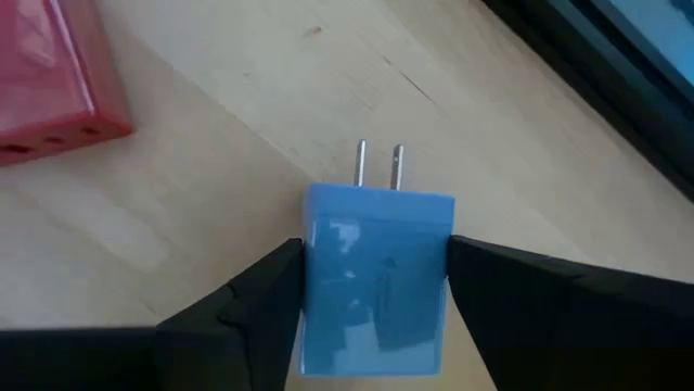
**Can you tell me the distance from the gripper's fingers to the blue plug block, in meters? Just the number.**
0.012

